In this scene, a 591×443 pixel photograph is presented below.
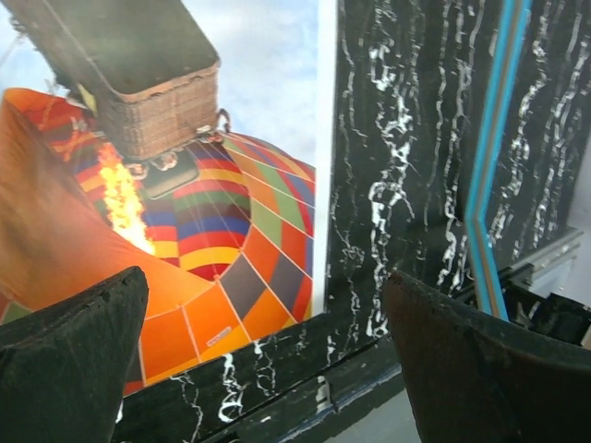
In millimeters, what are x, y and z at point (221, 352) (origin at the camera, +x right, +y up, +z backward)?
(-69, -120, -363)

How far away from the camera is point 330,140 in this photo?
0.36 m

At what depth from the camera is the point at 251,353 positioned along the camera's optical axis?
39.2 cm

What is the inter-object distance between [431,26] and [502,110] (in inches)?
7.46

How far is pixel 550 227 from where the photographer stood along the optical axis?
29.67 inches

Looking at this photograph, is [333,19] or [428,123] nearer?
[333,19]

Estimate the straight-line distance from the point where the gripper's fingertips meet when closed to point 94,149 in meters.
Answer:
0.16

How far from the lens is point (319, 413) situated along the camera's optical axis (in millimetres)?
496

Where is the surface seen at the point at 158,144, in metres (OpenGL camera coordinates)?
(-0.094, 0.053, -0.268)

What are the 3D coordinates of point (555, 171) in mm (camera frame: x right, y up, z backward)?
(430, 83, -685)

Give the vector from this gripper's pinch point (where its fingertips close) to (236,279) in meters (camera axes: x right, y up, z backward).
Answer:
(-0.040, -0.031, -0.197)

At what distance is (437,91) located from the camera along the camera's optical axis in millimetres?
438

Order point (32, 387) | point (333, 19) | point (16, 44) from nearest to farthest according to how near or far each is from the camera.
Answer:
point (32, 387), point (16, 44), point (333, 19)

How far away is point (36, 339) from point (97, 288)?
0.117 ft

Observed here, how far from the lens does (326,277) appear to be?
42.0 centimetres

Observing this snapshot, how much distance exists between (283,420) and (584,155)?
69.6 cm

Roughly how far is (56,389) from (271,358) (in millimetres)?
347

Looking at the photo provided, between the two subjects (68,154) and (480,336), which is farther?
(68,154)

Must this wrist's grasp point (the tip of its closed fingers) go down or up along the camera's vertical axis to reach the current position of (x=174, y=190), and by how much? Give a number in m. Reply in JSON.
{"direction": "up", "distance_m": 0.042}

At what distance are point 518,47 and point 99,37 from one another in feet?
1.61

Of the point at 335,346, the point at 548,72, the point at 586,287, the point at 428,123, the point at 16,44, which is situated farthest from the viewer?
the point at 586,287

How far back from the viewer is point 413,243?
0.50m

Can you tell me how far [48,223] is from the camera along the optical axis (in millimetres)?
241

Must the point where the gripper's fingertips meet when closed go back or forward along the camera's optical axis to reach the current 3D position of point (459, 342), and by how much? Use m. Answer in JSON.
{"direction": "back", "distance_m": 0.056}

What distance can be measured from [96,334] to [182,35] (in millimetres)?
217

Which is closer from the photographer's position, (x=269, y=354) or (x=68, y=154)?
(x=68, y=154)

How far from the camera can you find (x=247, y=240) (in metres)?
0.34
